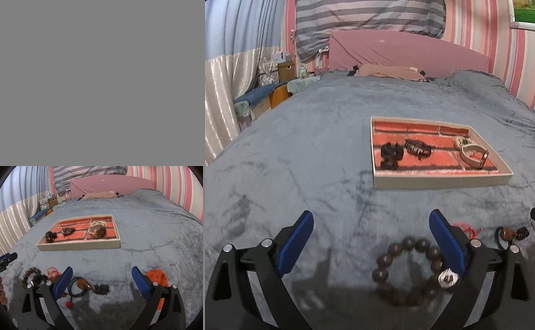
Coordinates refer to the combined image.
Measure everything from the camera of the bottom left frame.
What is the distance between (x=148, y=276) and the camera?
0.130 m

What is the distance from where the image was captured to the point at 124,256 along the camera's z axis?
0.226m

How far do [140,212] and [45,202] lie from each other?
81.63 inches

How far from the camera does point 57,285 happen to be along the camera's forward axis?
6.5 cm

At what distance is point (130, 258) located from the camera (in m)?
0.219

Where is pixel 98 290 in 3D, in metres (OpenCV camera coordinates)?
(-0.007, 0.092, 0.145)

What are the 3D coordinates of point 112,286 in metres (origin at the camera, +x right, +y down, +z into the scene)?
(0.026, 0.092, 0.160)

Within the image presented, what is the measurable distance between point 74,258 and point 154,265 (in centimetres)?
24.3

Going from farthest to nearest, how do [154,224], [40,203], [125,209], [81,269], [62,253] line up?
[40,203] > [125,209] > [154,224] > [62,253] > [81,269]

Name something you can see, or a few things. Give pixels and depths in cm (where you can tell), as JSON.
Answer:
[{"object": "shallow tray", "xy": [78, 245], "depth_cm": 24.3}, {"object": "white-strap watch", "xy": [97, 231], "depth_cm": 27.9}, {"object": "amber stone", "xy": [83, 284], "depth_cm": 15.7}, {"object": "bead bracelet", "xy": [32, 274]}]

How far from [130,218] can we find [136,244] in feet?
0.800

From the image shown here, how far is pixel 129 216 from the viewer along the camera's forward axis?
461 mm

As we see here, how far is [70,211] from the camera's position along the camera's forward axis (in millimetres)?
690

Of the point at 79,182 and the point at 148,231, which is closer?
the point at 148,231

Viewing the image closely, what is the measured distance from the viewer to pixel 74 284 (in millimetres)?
163

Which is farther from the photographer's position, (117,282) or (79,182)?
(79,182)

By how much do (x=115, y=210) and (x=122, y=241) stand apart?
39.3 centimetres

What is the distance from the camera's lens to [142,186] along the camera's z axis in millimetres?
1191
